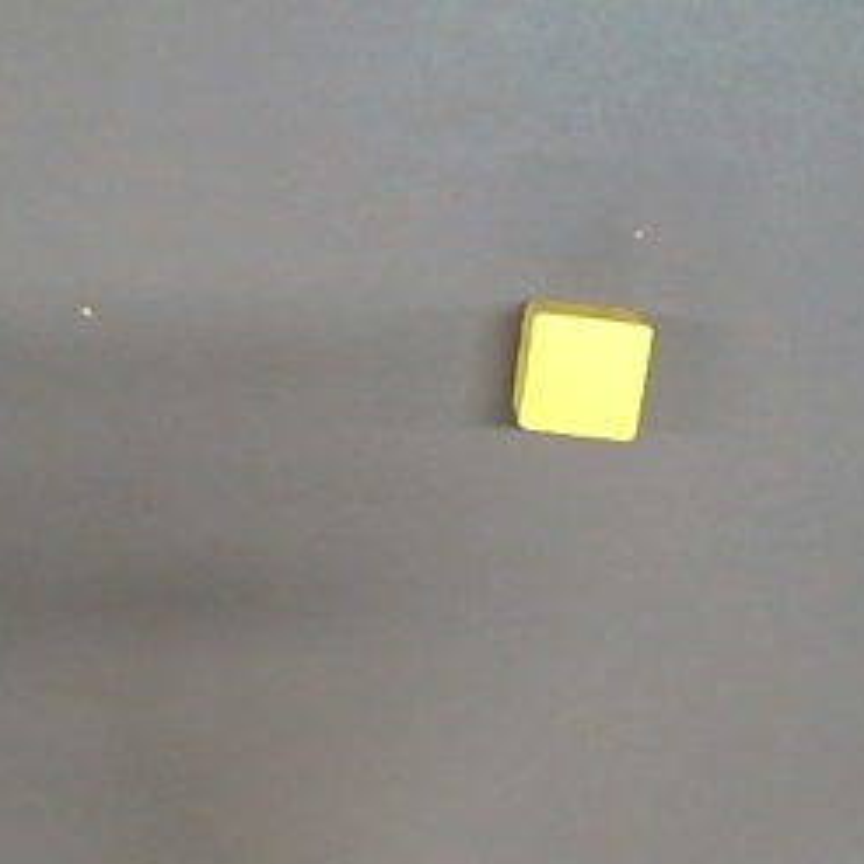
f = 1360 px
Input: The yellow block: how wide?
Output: The physical width of the yellow block comes out to 5.2 cm.
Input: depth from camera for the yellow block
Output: The range from the camera to the yellow block is 56.2 cm.
